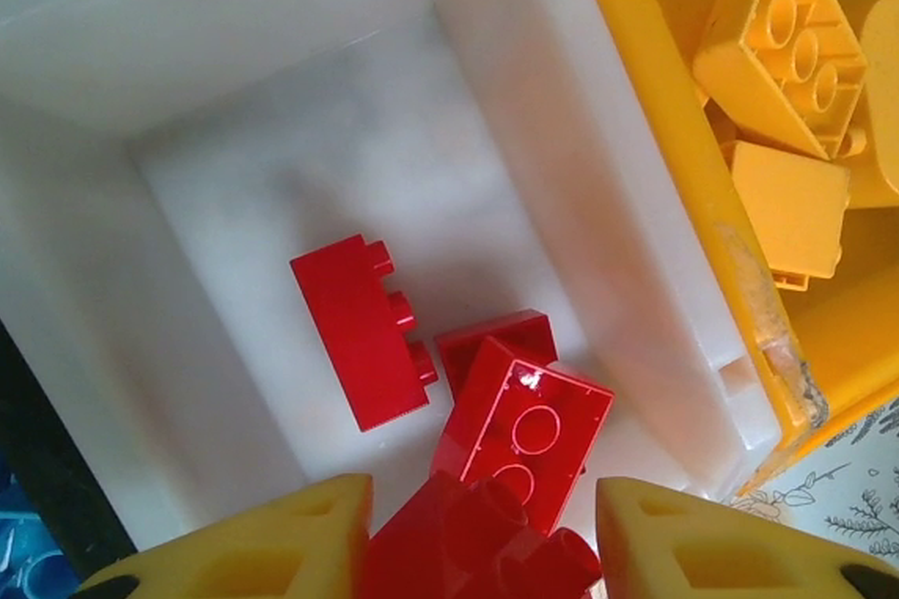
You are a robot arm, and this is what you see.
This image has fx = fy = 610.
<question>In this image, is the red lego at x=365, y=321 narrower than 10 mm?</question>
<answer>no</answer>
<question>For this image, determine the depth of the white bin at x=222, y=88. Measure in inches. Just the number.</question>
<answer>6.5</answer>
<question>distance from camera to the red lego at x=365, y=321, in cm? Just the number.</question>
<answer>15.6</answer>
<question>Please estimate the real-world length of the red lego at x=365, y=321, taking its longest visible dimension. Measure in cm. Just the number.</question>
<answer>4.7</answer>
